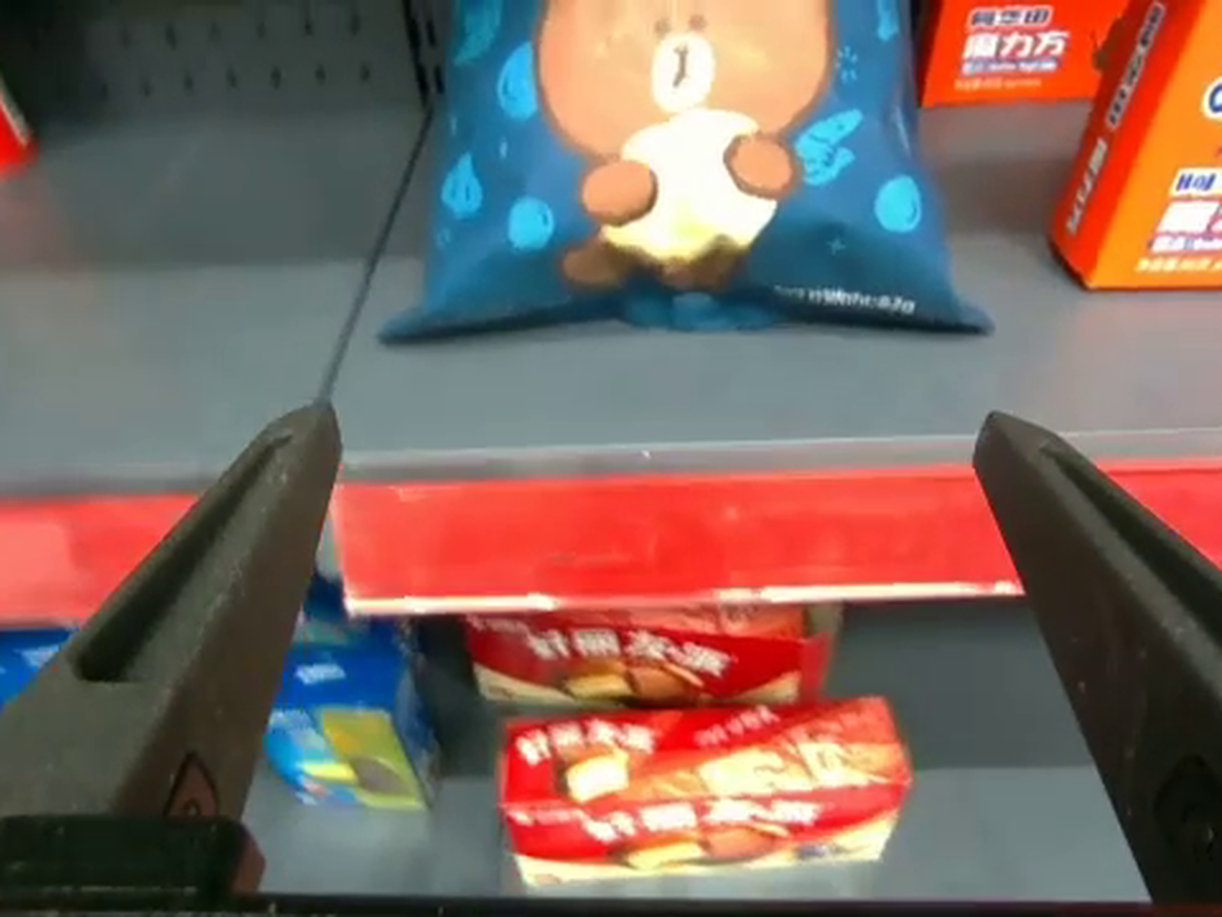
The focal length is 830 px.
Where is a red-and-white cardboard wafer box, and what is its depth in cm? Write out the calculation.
Pixel: (719, 788)
Endpoints: (500, 803), (908, 774)
Size in the image = sqrt((908 - 500)**2 + (803 - 774)**2) = 409 px
Physical size ~ 22.2 cm
Depth = focal length * physical size / size in the image = 830 * 22.2 / 409 = 45.1 cm
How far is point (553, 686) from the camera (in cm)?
52.4
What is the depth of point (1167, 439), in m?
0.239
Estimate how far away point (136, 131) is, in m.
0.442
